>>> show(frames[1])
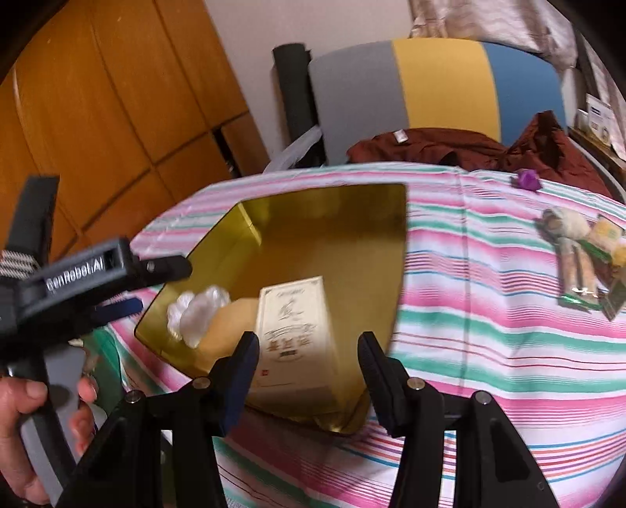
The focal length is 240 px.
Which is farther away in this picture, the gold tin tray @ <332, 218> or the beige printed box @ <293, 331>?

The gold tin tray

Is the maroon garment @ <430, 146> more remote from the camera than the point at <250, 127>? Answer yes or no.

No

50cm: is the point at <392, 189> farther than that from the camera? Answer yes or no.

No

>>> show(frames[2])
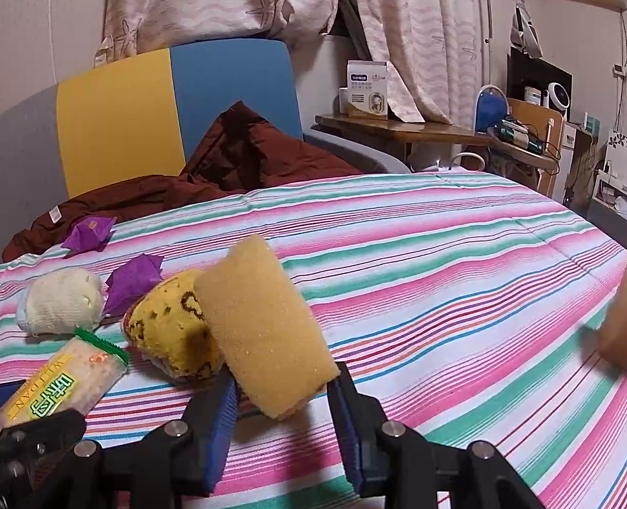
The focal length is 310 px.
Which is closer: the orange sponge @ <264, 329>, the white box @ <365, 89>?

The orange sponge

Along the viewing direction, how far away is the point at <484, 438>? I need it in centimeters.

Roughly 11.7cm

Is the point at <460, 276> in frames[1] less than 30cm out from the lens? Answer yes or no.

Yes

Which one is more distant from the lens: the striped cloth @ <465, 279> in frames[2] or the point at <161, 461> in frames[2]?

The striped cloth @ <465, 279> in frames[2]

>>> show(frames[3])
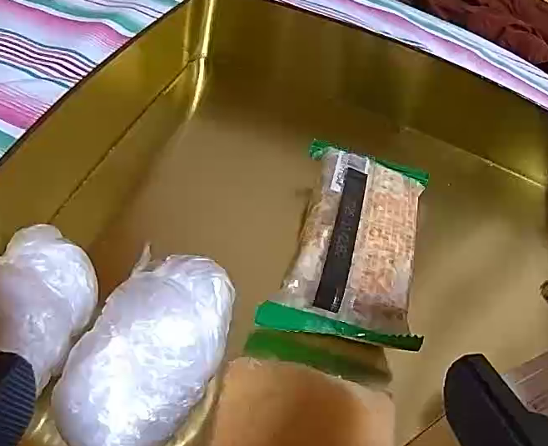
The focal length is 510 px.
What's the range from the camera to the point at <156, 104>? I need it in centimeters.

Roughly 26.8cm

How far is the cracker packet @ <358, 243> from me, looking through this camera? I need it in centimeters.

Roughly 20.3cm

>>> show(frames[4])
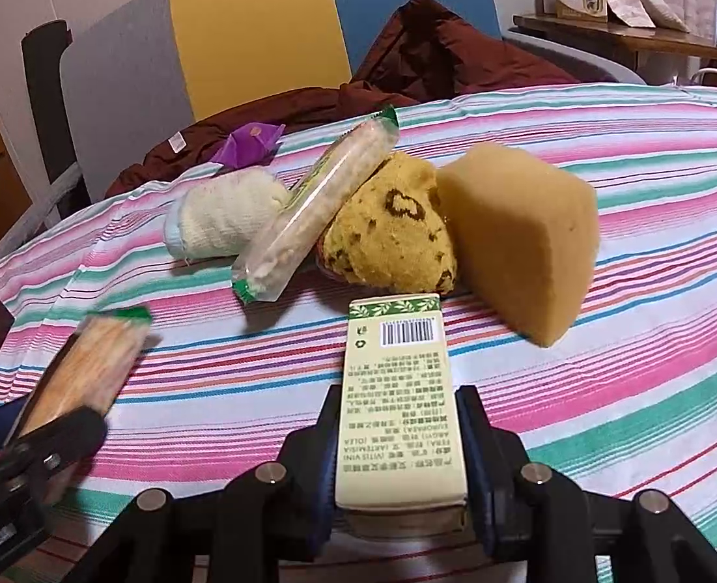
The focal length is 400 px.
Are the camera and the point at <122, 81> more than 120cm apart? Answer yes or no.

No

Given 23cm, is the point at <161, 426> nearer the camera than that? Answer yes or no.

Yes

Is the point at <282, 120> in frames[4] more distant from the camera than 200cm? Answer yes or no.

No

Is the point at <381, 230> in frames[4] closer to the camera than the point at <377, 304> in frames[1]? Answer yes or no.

Yes

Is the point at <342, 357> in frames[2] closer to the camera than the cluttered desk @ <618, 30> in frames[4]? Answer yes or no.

Yes

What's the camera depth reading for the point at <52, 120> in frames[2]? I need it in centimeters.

Roughly 60.6cm

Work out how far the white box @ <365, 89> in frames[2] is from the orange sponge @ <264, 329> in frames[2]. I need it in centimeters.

Roughly 116.3cm

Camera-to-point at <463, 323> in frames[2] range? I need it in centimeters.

Roughly 19.5cm

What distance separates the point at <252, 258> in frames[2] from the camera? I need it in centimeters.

Roughly 11.4cm

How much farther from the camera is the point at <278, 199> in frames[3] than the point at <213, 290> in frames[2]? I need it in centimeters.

13.5cm

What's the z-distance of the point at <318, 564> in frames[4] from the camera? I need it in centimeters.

Roughly 9.6cm

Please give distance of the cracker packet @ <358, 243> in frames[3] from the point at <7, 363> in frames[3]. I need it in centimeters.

Roughly 14.2cm

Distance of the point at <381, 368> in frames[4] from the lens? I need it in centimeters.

Roughly 11.2cm

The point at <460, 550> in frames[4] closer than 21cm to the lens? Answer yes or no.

Yes

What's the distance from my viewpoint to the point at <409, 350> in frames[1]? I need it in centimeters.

Roughly 18.0cm

